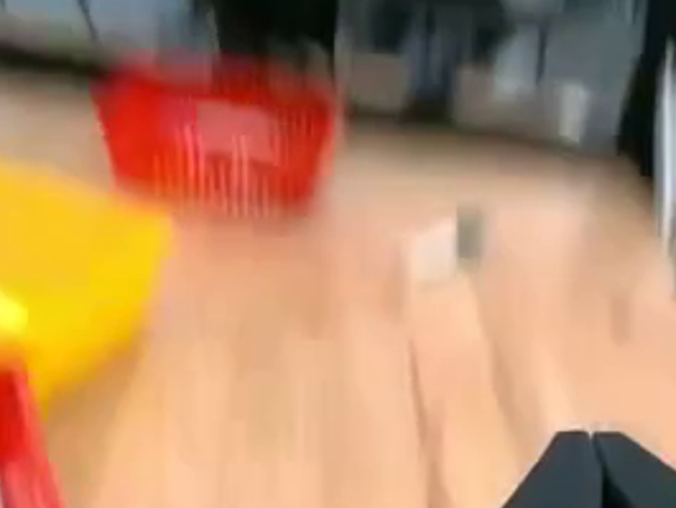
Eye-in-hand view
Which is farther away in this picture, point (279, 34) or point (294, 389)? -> point (279, 34)
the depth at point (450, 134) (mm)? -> approx. 830 mm
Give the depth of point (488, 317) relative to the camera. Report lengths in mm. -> approx. 533 mm
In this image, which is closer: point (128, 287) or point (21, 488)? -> point (21, 488)
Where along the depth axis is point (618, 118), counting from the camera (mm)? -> approx. 788 mm
